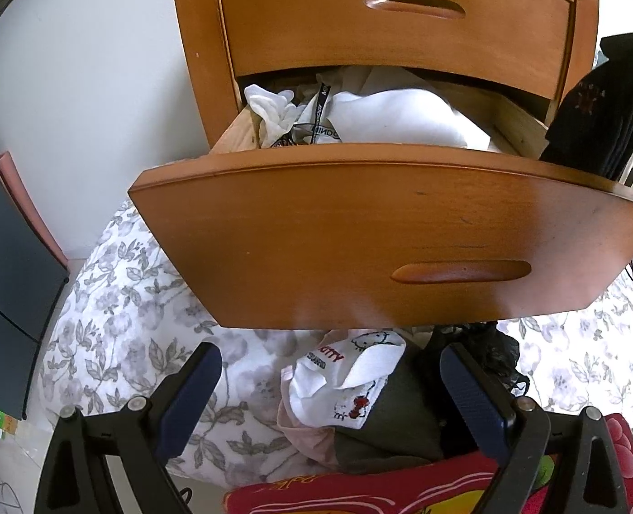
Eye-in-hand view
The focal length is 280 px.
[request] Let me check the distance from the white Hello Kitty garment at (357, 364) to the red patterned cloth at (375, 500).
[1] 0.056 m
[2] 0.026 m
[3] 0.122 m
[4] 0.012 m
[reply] [3] 0.122 m
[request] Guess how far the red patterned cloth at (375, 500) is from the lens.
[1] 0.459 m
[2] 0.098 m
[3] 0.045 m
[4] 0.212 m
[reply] [2] 0.098 m
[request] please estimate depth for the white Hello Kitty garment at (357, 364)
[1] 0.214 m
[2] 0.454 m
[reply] [1] 0.214 m
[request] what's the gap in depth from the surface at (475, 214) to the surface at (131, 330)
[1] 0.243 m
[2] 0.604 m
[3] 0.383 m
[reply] [1] 0.243 m
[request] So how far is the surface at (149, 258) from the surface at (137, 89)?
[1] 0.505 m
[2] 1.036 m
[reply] [1] 0.505 m
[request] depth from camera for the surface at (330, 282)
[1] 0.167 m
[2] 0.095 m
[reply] [1] 0.167 m
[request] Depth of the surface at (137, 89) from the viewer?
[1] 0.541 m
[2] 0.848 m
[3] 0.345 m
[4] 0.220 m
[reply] [1] 0.541 m
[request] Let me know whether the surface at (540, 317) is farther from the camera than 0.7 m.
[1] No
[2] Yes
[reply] [1] No
